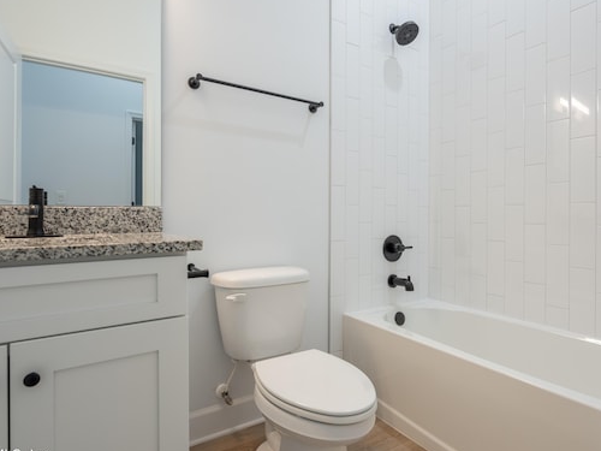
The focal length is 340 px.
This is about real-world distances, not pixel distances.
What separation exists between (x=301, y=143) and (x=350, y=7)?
2.77 feet

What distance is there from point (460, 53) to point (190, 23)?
5.02ft

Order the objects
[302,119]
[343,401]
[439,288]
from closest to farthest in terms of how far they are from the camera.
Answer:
1. [343,401]
2. [302,119]
3. [439,288]

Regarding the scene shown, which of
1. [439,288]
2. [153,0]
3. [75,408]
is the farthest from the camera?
[439,288]

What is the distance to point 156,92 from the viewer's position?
54.7 inches

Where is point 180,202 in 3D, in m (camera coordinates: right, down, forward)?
(-0.51, -0.10, 1.47)

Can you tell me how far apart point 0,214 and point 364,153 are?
64.1 inches

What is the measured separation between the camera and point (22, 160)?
1.17 metres

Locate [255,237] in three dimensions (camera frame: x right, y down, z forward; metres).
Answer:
(-0.22, 0.06, 1.65)

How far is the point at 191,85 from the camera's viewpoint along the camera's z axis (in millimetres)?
1472

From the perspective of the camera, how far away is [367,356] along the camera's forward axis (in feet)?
5.84

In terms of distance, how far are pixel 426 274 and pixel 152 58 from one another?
193 cm

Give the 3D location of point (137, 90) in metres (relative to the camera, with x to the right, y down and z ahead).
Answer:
(-0.65, -0.54, 1.37)

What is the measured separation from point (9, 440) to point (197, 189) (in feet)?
3.32

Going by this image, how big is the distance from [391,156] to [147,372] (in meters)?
1.71

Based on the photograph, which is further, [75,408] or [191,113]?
[191,113]

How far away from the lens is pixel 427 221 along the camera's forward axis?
2228 mm

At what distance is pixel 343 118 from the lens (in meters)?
1.90

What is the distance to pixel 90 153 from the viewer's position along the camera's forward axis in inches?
50.3

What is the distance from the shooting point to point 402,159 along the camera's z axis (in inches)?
83.0

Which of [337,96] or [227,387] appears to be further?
[337,96]

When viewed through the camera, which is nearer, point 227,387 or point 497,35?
point 227,387

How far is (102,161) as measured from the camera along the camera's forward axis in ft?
4.26
